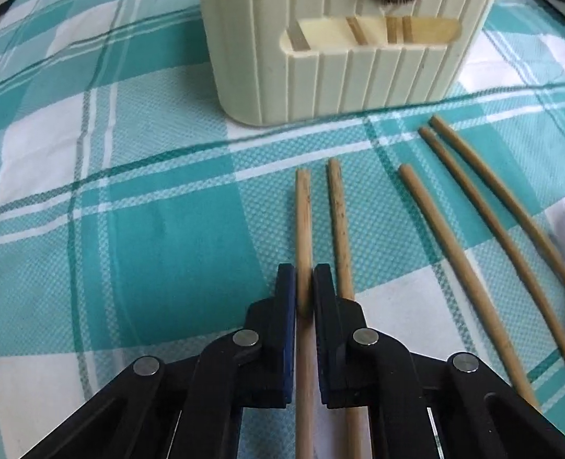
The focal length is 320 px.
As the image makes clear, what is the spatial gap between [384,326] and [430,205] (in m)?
0.064

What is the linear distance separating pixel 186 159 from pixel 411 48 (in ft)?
0.433

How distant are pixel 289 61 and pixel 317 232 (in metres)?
0.081

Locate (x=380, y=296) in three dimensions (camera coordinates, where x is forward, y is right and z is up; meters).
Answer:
(0.136, 0.042, -0.030)

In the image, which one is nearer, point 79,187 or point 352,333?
point 352,333

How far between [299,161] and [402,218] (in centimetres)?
6.0

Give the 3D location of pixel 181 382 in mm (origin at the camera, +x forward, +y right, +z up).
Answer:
(68, -24, -37)

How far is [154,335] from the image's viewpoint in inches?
5.14

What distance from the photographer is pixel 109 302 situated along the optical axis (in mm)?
136

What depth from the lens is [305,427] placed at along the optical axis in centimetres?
11.2

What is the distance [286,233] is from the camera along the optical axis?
150 mm

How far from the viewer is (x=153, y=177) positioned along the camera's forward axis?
0.532 feet

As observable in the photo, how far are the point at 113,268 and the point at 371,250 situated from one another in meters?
0.124

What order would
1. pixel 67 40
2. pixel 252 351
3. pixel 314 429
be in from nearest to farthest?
pixel 252 351, pixel 314 429, pixel 67 40

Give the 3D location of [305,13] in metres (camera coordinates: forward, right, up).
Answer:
(0.110, 0.008, 0.088)

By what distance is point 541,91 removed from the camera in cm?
19.3

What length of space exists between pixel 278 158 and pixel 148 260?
8.4 centimetres

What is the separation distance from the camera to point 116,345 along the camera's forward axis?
0.419ft

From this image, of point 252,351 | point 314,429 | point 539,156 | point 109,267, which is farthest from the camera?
point 539,156

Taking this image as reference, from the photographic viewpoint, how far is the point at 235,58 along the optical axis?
13.3cm

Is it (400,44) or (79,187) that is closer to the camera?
(400,44)

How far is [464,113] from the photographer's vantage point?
0.589ft

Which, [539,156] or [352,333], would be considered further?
[539,156]
